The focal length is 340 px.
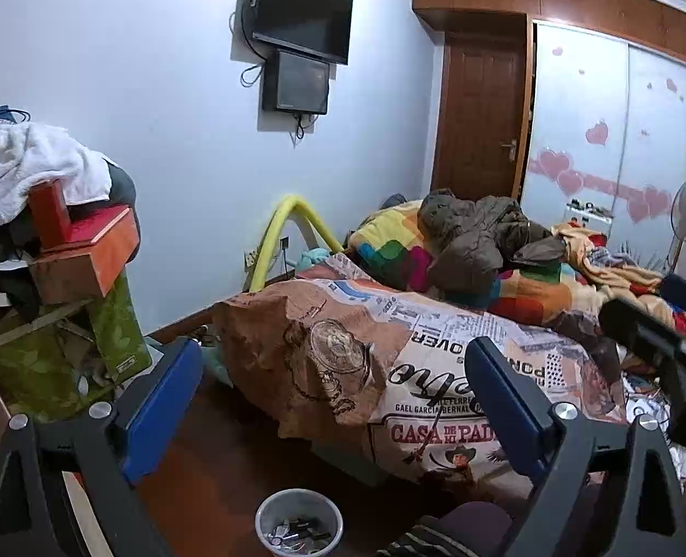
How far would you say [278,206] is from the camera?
1.655 m

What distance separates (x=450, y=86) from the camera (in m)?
2.786

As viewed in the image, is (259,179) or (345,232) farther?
(345,232)

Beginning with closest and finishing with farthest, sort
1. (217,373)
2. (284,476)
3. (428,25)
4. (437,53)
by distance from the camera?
(284,476), (217,373), (428,25), (437,53)

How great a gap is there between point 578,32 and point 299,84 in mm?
2172

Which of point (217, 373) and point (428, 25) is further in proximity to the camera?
point (428, 25)

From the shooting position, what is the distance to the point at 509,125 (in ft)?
8.562

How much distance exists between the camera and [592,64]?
60.93 inches

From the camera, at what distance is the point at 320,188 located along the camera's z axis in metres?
1.900

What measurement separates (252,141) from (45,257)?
1.121 metres

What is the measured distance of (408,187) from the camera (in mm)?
3038

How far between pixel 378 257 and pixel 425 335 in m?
0.474

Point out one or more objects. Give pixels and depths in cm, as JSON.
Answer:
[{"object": "brown jacket", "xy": [485, 240], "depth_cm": 89.8}, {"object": "small white bin", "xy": [298, 532], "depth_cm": 66.7}, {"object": "TV", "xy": [303, 19], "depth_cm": 120.6}, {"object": "bed", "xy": [442, 360], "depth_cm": 68.3}]

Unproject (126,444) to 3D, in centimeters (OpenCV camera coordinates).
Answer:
(-6.0, 4.9, 7.1)

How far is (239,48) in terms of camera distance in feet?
3.636

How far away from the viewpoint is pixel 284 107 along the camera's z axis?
1352 mm

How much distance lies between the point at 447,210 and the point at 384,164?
59.59 inches

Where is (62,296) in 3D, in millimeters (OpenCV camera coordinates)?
(-518, 48, 460)
